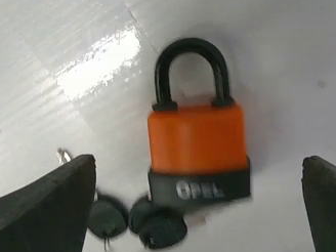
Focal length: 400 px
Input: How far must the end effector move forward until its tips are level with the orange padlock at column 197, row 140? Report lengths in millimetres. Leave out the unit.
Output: 18
